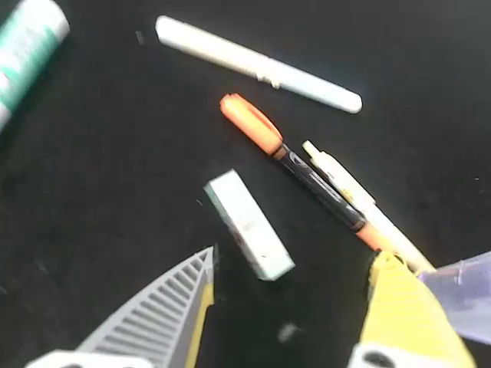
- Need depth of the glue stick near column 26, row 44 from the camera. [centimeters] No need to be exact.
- It's roughly 18 cm from the lens.
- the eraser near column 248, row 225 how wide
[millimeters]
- Roughly 20 mm.
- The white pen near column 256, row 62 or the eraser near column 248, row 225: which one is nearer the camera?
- That's the eraser.
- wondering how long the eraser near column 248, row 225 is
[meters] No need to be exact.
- Probably 0.06 m.
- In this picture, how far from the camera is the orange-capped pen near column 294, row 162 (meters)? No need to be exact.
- 0.22 m, roughly.
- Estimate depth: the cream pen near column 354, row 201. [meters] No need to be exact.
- It's 0.22 m away.
